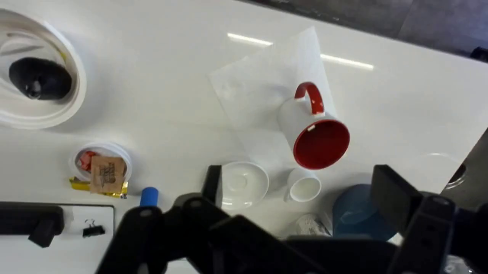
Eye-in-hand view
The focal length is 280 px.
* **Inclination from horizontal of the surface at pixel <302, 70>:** 0 degrees
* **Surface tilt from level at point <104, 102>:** 0 degrees
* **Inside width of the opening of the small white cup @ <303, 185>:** 5.8 cm
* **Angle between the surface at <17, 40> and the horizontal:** 4 degrees
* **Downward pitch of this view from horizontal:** 58 degrees
